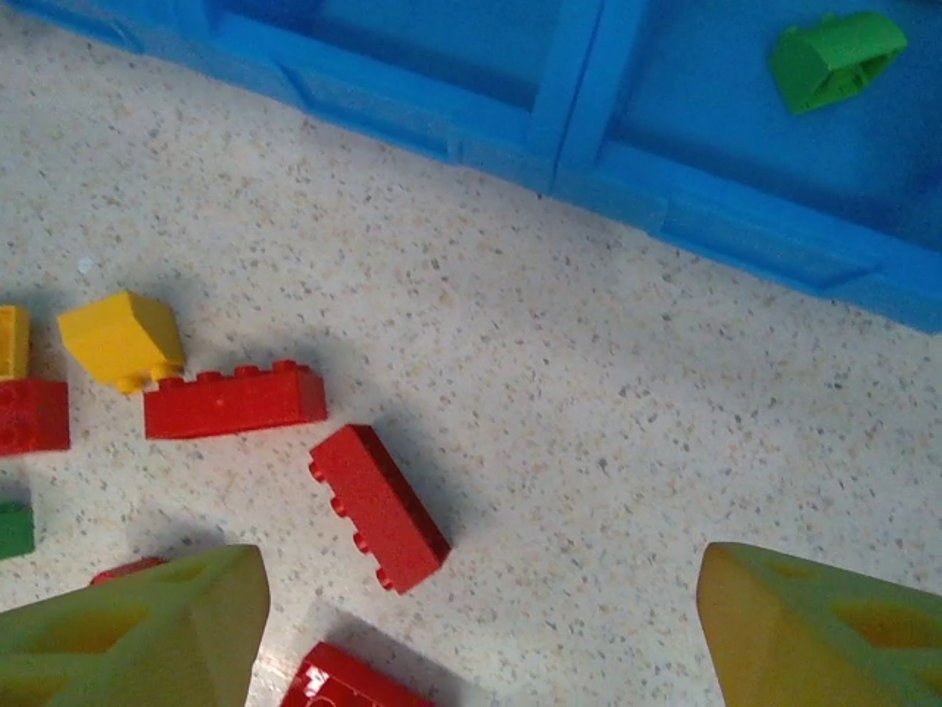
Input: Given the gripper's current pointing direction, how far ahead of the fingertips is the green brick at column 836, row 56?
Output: about 18.0 centimetres
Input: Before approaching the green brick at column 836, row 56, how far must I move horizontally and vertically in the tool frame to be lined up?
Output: 13.7 centimetres to the right, 8.0 centimetres up
